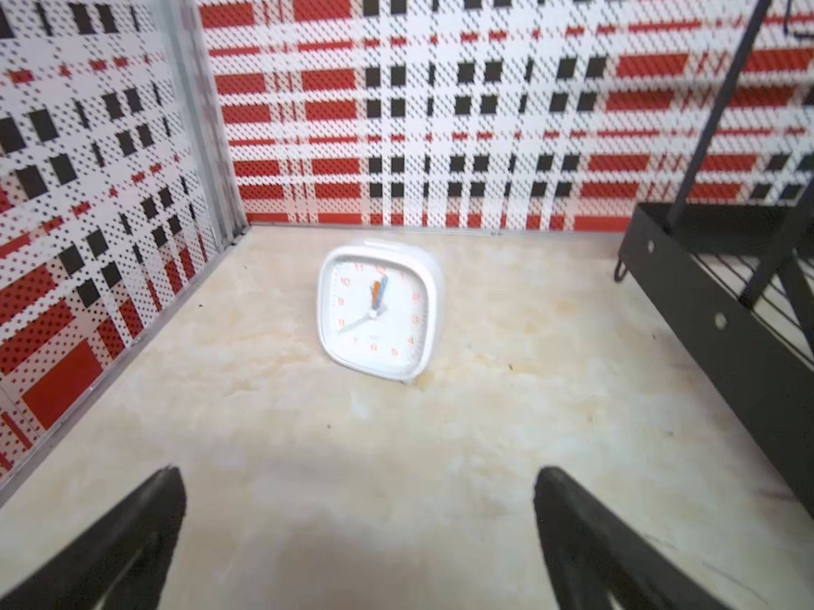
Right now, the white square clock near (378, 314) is 17.6 cm from the gripper tips.
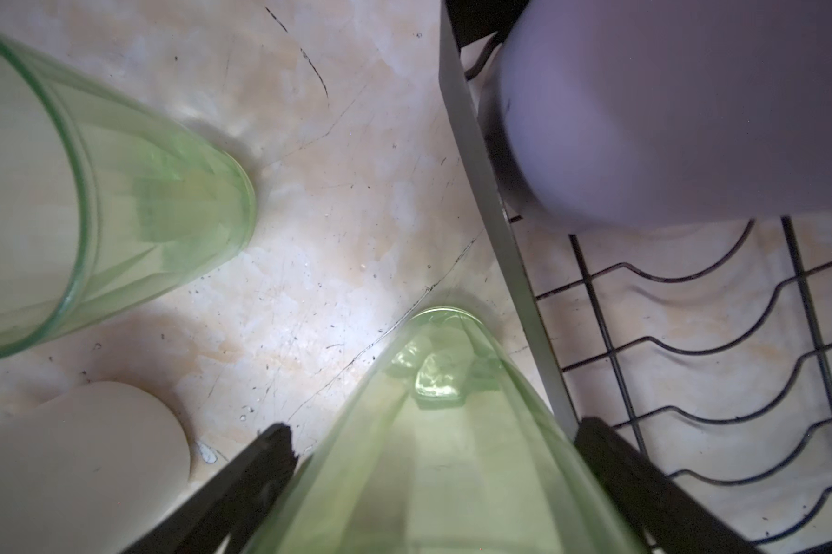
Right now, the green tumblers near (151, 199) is 10.9 cm from the gripper tips.
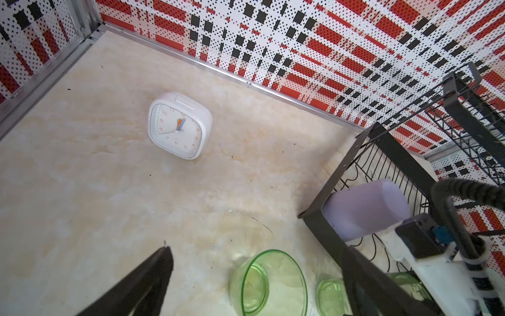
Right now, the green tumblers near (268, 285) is 22.6 cm from the gripper tips.
